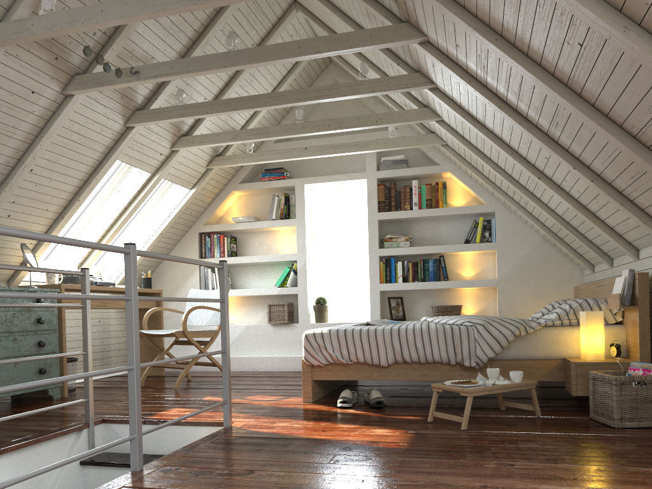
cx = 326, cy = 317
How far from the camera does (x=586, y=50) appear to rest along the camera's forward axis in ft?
5.73

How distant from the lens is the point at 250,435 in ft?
8.43

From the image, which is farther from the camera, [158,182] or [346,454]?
[158,182]

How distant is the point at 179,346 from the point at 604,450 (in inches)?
173

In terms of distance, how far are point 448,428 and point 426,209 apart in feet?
9.47

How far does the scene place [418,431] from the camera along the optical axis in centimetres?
256

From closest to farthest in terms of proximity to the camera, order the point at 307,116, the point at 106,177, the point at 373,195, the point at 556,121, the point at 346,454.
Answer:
1. the point at 346,454
2. the point at 556,121
3. the point at 106,177
4. the point at 373,195
5. the point at 307,116

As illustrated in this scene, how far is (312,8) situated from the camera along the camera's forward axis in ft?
13.1

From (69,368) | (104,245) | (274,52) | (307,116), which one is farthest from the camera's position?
(307,116)

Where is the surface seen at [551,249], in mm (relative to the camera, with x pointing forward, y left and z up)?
(4763, -1920, 579)

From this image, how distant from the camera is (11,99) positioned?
3.06m

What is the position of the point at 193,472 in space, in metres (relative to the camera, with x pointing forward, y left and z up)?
(1.99, 0.47, -0.55)

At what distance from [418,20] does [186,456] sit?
7.27ft

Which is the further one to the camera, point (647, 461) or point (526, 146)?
point (526, 146)

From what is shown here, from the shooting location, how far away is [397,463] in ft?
6.66

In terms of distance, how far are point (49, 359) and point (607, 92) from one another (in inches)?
140

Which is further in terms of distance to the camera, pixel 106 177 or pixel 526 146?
pixel 106 177

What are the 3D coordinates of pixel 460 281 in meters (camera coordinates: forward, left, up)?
(4.97, -1.19, 0.32)

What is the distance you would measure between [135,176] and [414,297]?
8.76 ft

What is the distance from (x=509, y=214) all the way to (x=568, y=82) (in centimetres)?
292

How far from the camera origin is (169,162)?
14.7ft

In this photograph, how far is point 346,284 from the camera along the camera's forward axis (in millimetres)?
5607

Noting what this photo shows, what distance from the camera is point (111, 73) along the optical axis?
10.4 feet
